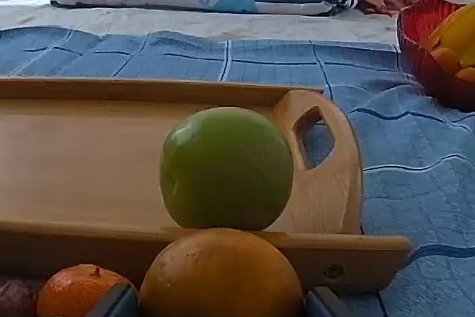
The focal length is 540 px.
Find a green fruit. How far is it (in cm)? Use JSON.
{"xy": [226, 164], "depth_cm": 21.9}
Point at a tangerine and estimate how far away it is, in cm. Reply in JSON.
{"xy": [78, 287], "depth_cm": 17.5}
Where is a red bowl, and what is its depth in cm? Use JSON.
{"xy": [423, 17], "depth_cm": 61.1}
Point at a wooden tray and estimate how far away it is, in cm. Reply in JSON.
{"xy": [34, 177], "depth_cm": 30.5}
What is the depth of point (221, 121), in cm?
23.0
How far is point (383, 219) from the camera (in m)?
0.28
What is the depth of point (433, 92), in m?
0.53
